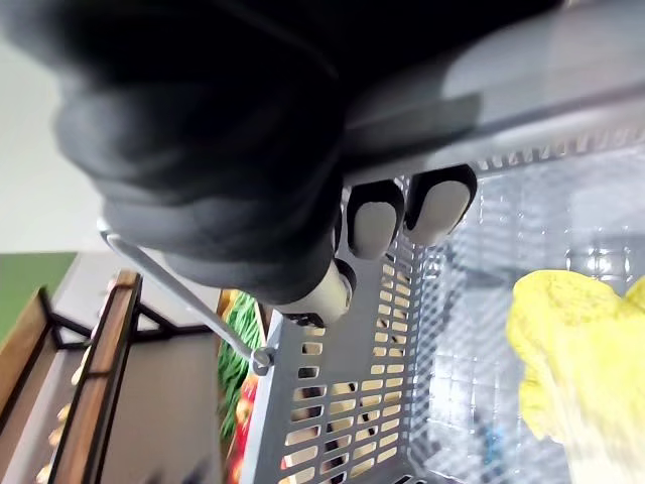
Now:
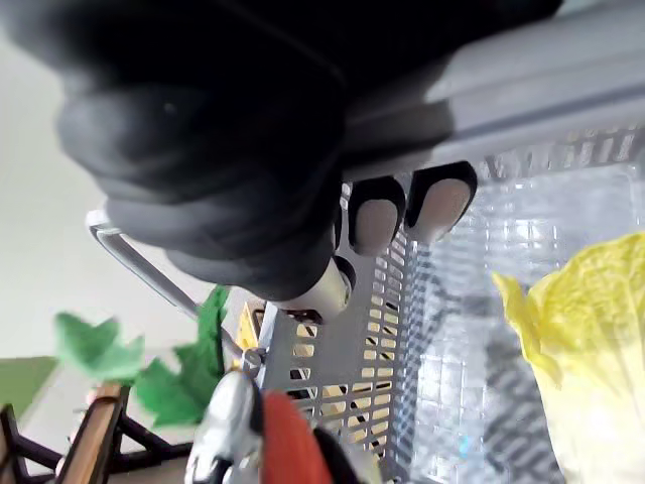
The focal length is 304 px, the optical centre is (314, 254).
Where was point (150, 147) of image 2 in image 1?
on the gripper
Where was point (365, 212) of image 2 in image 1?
on the gripper
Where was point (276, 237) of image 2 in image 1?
on the gripper
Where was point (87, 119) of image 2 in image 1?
on the gripper
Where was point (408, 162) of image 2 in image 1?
on the gripper
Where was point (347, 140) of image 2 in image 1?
on the gripper
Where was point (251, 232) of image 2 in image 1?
on the gripper
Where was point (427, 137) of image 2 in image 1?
on the gripper
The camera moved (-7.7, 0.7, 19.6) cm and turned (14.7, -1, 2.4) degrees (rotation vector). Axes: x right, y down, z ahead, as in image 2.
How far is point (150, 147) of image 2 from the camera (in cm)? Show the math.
Same point in image 1: it moves with the camera, so can't triangulate
Estimated depth ≈ 4.4 cm
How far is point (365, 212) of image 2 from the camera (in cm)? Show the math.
Same point in image 1: it moves with the camera, so can't triangulate
Estimated depth ≈ 9.6 cm
